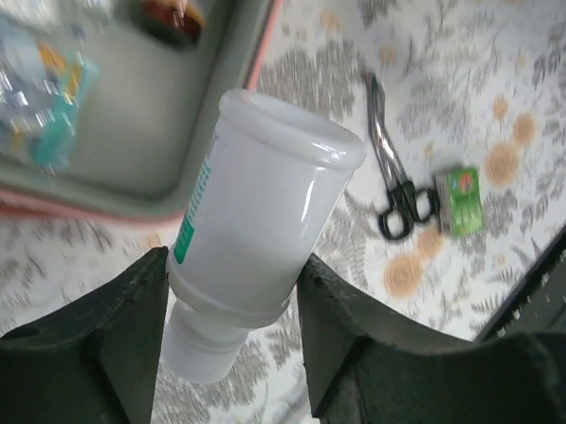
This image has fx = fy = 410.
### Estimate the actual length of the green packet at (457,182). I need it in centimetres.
5.9 cm.

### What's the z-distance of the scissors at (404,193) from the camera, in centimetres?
35.2 cm.

